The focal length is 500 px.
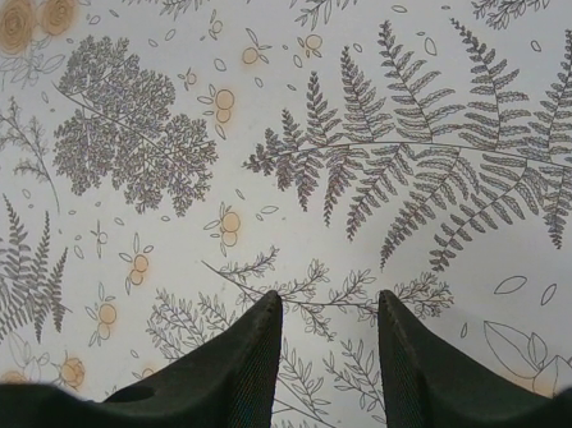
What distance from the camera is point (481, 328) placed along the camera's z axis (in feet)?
0.59

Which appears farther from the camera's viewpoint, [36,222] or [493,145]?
[36,222]

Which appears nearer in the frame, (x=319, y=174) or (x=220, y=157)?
(x=319, y=174)

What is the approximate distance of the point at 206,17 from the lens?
10.20 inches

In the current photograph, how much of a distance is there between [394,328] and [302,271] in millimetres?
112

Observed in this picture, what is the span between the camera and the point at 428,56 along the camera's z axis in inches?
7.86

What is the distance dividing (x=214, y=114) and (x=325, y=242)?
0.09 m

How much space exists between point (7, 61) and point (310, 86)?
0.22m

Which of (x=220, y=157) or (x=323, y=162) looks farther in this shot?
(x=220, y=157)

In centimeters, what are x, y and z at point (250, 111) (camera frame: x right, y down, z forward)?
(-1.6, -4.8, 24.1)

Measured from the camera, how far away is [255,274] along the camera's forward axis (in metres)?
0.23

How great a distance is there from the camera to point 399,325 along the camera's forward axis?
0.362ft

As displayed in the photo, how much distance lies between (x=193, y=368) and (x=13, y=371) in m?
0.28

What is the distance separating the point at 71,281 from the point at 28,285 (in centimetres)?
3.8

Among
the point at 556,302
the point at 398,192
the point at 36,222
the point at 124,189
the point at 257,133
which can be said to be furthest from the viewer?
the point at 36,222

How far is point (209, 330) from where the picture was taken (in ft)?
0.80

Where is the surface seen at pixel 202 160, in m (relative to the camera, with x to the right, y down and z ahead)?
(-0.040, -0.026, 0.254)

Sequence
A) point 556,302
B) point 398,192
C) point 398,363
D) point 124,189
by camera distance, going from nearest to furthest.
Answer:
1. point 398,363
2. point 556,302
3. point 398,192
4. point 124,189

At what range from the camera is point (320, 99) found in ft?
0.73

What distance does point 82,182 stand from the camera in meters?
0.30

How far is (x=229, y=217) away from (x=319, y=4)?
105mm

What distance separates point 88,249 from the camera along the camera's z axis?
0.951 ft

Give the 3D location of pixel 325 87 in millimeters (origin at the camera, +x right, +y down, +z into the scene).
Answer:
(18, -55, 222)
